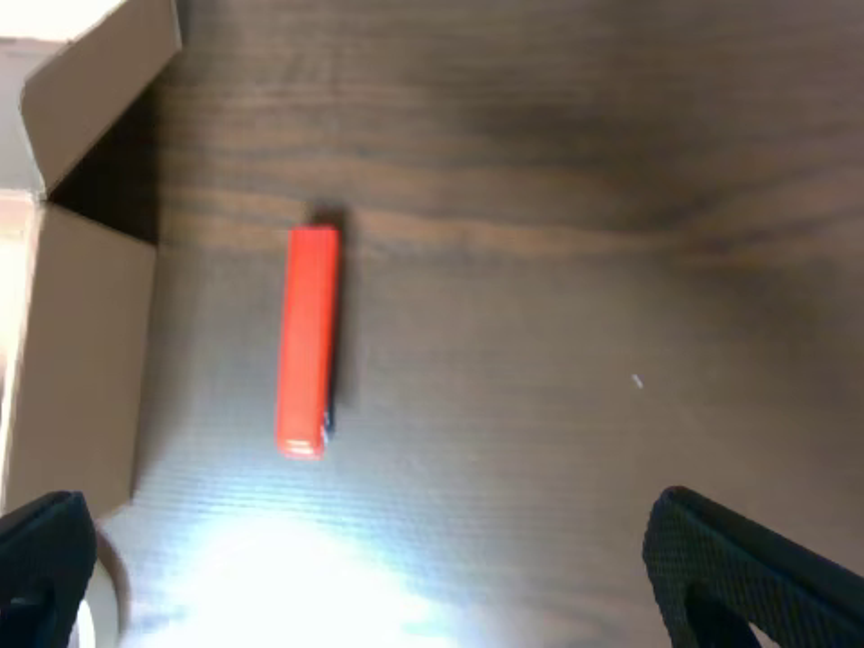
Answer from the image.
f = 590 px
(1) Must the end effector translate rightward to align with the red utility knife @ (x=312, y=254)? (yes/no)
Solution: no
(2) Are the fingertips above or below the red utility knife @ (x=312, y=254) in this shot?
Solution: below
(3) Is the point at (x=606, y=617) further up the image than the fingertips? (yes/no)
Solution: no
